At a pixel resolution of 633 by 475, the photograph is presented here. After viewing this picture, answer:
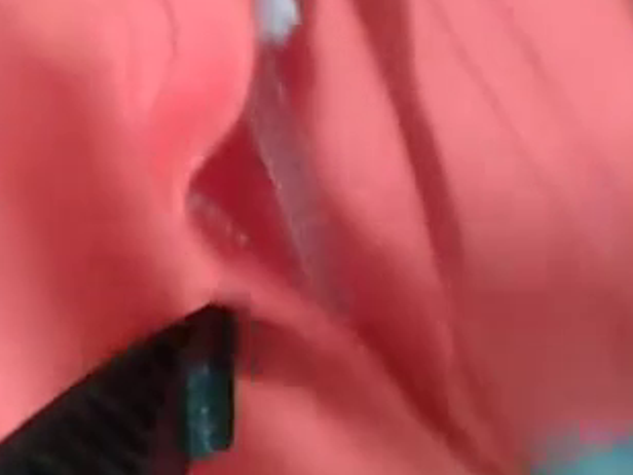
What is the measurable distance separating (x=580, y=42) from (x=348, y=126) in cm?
3.0

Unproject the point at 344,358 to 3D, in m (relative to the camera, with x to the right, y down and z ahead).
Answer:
(0.004, 0.016, 0.126)

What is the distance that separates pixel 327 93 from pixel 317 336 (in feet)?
0.109

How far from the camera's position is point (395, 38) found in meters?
0.110

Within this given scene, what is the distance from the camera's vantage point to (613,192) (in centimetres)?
10.8

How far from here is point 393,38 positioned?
0.110m

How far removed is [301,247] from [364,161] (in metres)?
0.016

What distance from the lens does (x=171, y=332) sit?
12.3 cm

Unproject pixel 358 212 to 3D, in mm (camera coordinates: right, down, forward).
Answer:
(5, -3, 121)

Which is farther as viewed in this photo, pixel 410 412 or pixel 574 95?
pixel 410 412

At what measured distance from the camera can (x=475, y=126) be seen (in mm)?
112

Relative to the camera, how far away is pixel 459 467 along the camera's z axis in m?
0.128

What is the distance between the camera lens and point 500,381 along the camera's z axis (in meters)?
0.124

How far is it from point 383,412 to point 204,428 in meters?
0.025

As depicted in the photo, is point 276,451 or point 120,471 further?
point 276,451

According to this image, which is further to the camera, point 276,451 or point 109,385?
point 276,451

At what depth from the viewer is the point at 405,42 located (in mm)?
110

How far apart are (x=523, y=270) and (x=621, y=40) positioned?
0.104ft

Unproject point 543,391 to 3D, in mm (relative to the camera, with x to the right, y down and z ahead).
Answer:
(30, 20, 123)

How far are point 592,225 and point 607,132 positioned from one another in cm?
1.2

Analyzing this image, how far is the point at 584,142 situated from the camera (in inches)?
4.22
